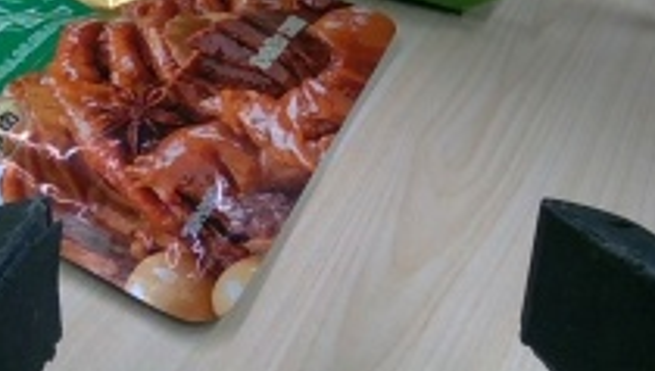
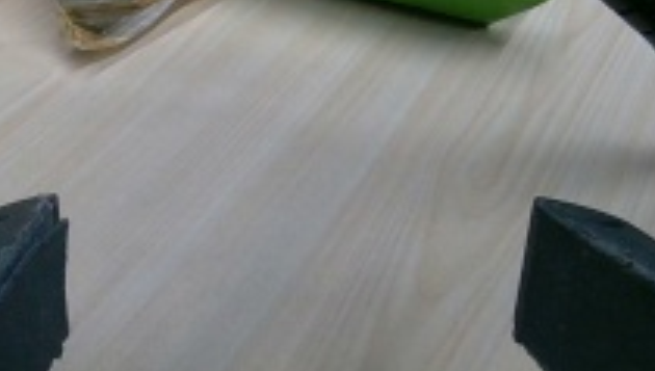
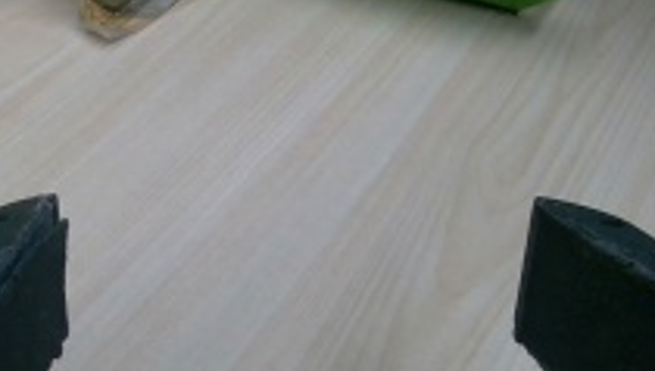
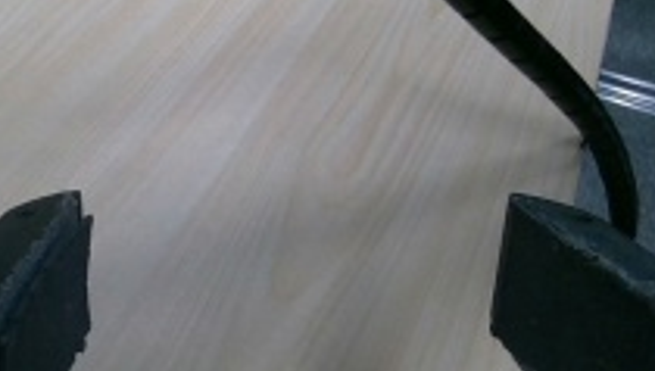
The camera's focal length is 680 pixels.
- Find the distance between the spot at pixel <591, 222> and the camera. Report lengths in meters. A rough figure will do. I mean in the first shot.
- 0.09 m
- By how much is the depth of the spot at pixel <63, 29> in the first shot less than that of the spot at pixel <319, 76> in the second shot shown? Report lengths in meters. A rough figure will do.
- 0.04 m
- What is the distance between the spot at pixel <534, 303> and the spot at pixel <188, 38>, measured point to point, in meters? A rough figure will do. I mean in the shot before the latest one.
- 0.19 m
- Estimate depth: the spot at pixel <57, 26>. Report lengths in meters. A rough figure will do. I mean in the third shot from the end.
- 0.27 m
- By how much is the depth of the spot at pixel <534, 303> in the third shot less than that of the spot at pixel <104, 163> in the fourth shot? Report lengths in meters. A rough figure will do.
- 0.11 m
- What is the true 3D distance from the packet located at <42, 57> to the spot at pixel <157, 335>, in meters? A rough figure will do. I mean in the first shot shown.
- 0.11 m
